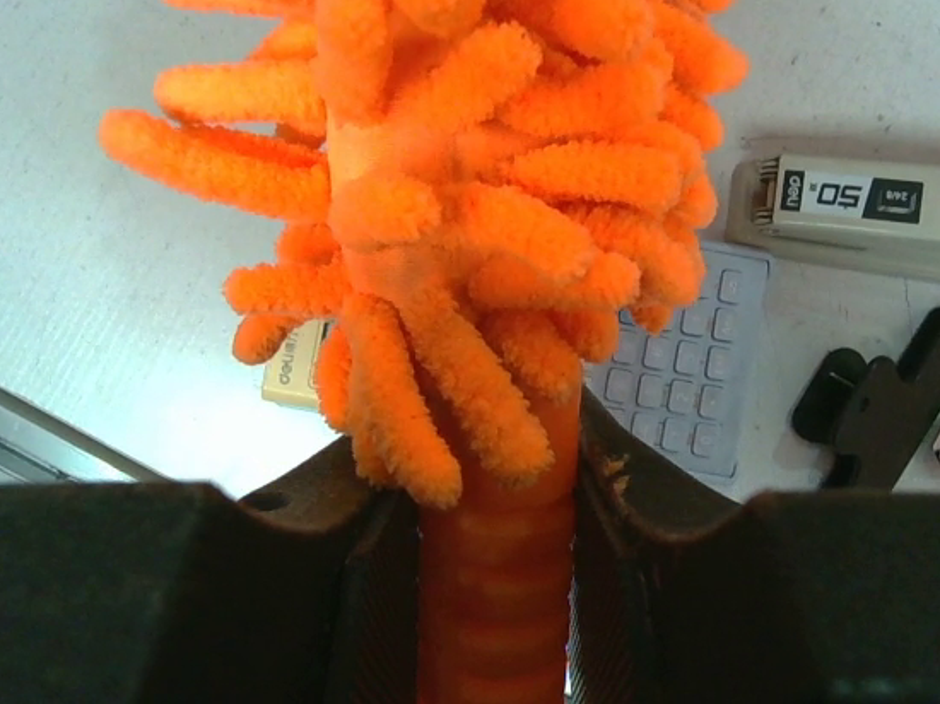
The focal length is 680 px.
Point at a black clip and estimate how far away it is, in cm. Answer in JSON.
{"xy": [872, 409], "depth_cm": 22.5}
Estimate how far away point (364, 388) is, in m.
0.08
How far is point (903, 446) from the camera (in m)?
0.23
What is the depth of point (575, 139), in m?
0.08
